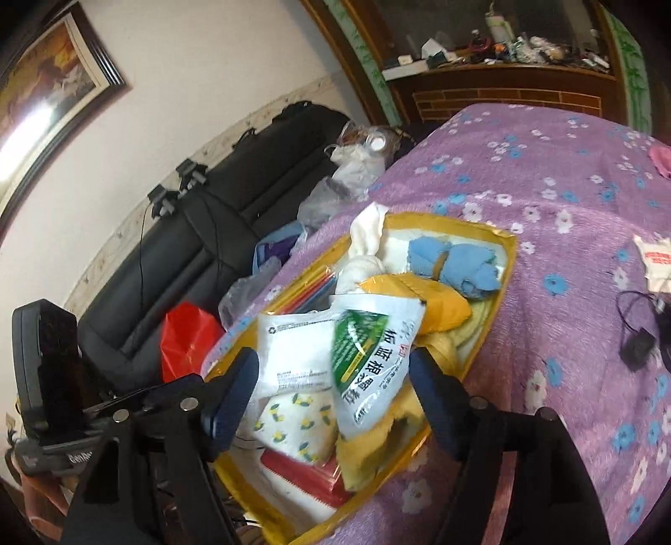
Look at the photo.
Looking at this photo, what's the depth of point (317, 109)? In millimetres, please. Point (317, 109) sits about 1104mm away.
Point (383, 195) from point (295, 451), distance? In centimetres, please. About 33cm, straight-line.
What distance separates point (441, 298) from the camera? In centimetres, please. About 15cm from the camera.
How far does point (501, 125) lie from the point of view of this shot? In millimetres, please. Close to 370mm.
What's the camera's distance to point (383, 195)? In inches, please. About 14in from the camera.
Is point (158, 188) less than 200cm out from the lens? Yes
